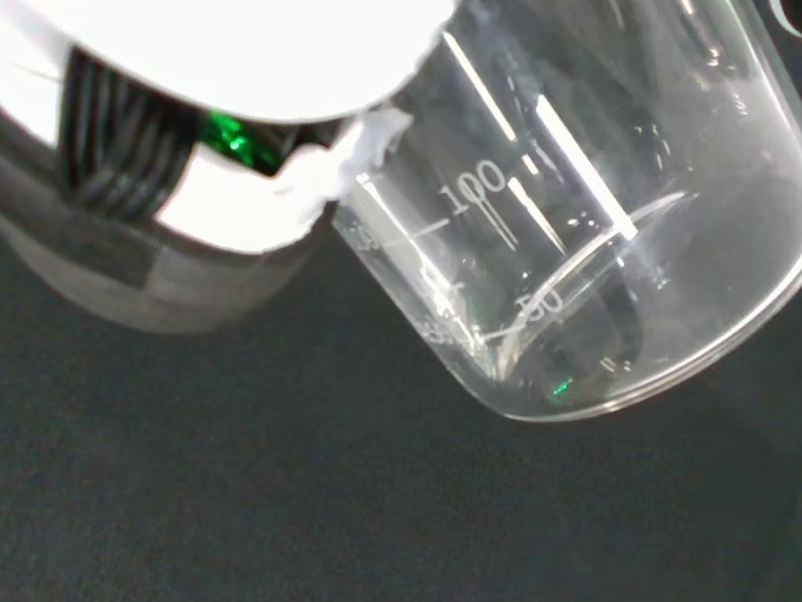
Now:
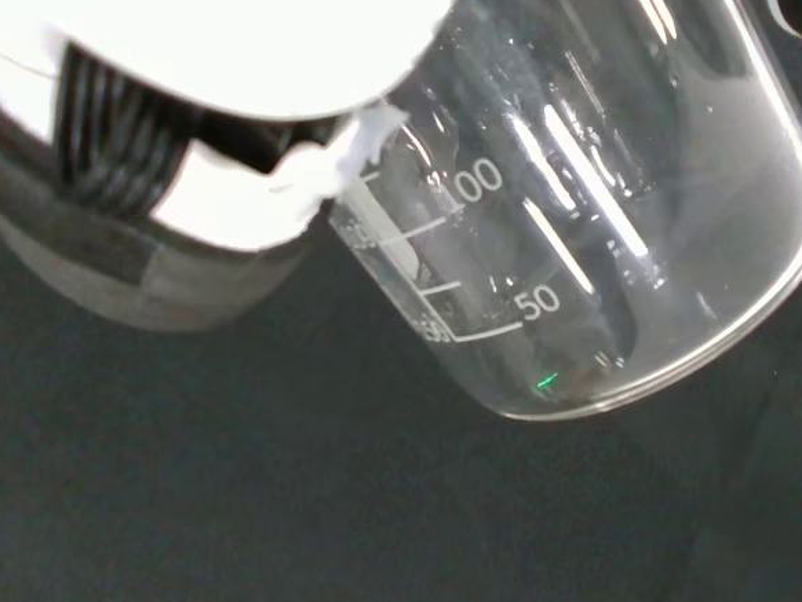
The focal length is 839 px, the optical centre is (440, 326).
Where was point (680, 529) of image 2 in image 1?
[781, 498]
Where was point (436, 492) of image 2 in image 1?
[508, 468]
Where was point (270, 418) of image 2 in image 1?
[323, 394]
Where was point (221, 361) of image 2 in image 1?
[266, 335]
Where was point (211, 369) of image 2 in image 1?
[256, 344]
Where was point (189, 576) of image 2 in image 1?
[246, 568]
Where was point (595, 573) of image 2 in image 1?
[689, 550]
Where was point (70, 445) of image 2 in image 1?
[110, 433]
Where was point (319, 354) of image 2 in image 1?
[371, 323]
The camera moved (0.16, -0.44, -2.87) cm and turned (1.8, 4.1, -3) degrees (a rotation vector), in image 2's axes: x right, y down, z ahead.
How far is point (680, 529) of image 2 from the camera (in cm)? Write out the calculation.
In image 1: (781, 498)
Lens distortion: small
Without the rotation = (781, 498) rotated by (-1.8, -4.1, 3) degrees = (705, 537)
Disparity in x = 705 - 680 = 25 px
Pixels from centre = 705 - 440 = 265 px
Depth = (focal length * move right - pixels from centre * move ahead) / disparity = (839 * 0.16 - 265 * (-2.87)) / 25 = (134.24 - (-760.55)) / 25 = 894.79 / 25 = 35.8 cm
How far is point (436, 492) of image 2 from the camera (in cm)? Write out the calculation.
In image 1: (508, 468)
Lens distortion: small
Without the rotation = (508, 468) rotated by (-1.8, -4.1, 3) degrees = (440, 497)
Disparity in y = 497 - 492 = 5 px, too small to triangulate
Estimated depth: about 30.9 cm
